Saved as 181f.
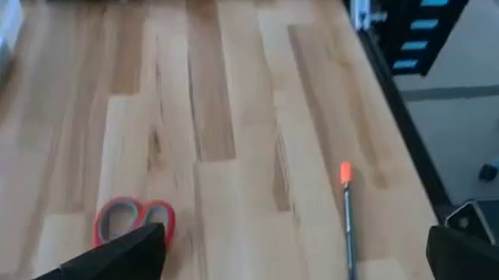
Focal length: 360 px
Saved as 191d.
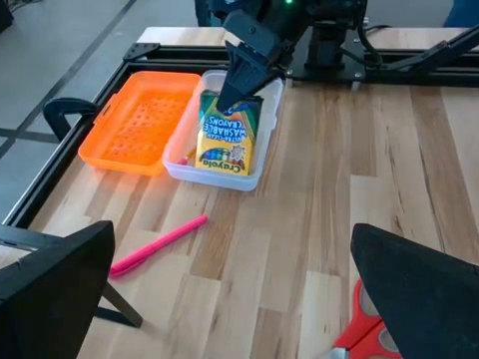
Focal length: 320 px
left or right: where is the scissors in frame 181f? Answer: left
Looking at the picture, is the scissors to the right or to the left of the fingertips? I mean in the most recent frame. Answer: right
